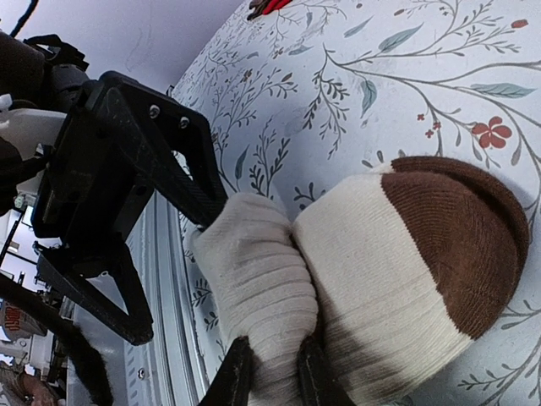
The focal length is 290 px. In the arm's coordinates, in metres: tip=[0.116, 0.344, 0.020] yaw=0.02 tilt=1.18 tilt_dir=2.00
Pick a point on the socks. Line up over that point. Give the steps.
Socks: pixel (373, 279)
Going straight down, the gripper lands at: (311, 349)
Error right in the picture: about 0.036 m
Error up in the picture: about 0.018 m
Picture right, in the arm's axes = (cos(yaw), sin(yaw)) = (cos(0.02), sin(0.02)) = (1.000, 0.020)
Picture up, in the arm's axes = (-sin(yaw), cos(yaw)) = (-0.020, 1.000)
Move = error right * picture right + error up * picture up = 0.036 * (1.000, 0.020) + 0.018 * (-0.020, 1.000) = (0.036, 0.019) m
New position = tip + move = (0.116, 0.344) + (0.036, 0.019) = (0.152, 0.363) m
Length of the move = sqrt(0.036^2 + 0.019^2) = 0.041 m
Lined up before moving (within 0.02 m)? 0.041 >= 0.02, so no
